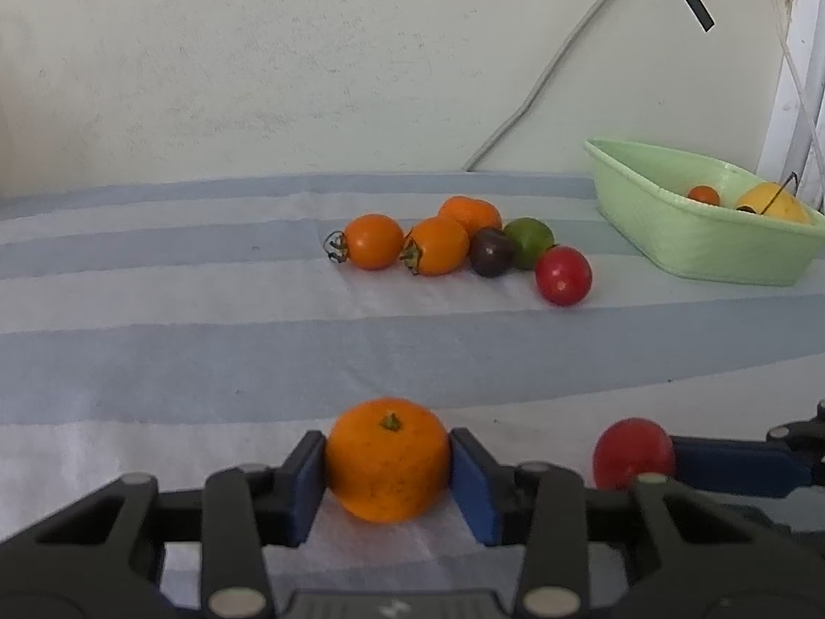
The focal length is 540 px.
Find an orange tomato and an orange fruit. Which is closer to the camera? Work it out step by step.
Orange tomato: at (434, 246), depth ≈ 26.6 cm
Orange fruit: at (386, 452), depth ≈ 13.6 cm
Depths: 13.6 < 26.6
Closer to the camera: orange fruit
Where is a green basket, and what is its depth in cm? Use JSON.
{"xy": [644, 184], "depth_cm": 28.9}
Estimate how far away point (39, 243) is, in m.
0.290
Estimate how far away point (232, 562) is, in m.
0.068
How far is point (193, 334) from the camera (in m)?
0.220
